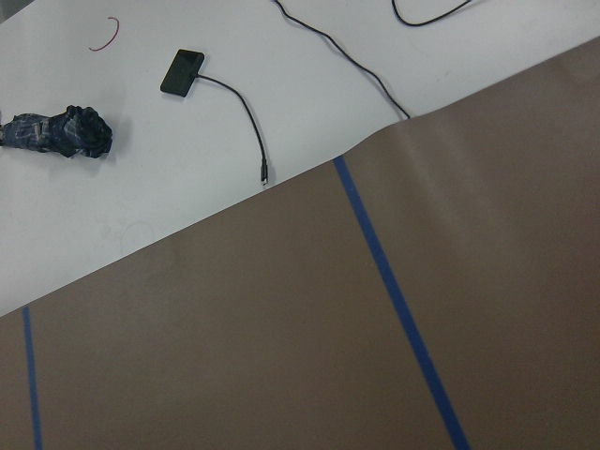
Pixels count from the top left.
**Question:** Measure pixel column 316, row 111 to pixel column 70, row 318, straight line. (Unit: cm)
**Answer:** 37.8

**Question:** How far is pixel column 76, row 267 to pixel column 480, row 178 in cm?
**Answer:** 56.6

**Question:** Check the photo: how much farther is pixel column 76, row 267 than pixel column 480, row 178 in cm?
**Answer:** 28.6

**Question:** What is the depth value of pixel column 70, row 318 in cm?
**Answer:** 47.2

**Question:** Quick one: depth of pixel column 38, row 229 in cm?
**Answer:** 69.4

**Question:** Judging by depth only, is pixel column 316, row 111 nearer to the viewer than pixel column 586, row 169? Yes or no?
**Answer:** no

